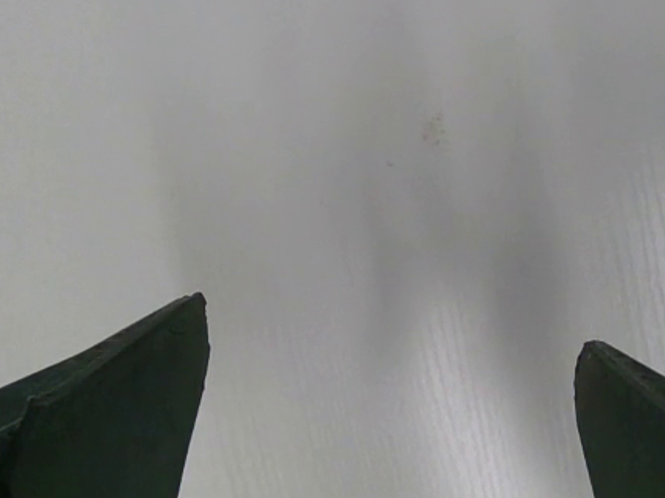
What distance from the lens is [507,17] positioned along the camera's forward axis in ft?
0.813

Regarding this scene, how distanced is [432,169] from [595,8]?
83mm

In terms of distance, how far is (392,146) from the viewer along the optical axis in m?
0.262

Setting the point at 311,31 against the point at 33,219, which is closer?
the point at 311,31

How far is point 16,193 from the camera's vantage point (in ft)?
1.039

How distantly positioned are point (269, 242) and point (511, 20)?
12.7 cm

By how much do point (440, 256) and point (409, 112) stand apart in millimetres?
57

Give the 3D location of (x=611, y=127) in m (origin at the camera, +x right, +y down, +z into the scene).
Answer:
(0.101, -0.044, 0.237)

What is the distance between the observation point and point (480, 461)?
25.4 centimetres

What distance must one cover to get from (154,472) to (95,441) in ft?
0.086

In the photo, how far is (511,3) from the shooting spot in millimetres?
247

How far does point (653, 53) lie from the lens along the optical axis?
9.13 inches

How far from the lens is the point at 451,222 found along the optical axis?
0.256 meters

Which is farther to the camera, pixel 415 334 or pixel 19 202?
pixel 19 202

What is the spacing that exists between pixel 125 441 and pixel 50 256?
0.222m

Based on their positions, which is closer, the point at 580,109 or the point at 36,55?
the point at 580,109

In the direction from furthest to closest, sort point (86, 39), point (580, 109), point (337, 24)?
point (86, 39) → point (337, 24) → point (580, 109)

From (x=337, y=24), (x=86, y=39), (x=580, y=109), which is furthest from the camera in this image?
(x=86, y=39)

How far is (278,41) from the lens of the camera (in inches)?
10.87

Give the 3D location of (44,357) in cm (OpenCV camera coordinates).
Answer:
(-12.9, 5.0, 31.4)

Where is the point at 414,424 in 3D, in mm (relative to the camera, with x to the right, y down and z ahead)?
(33, 70, 262)

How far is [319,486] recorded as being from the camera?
0.275 meters

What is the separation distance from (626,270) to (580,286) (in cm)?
1.7
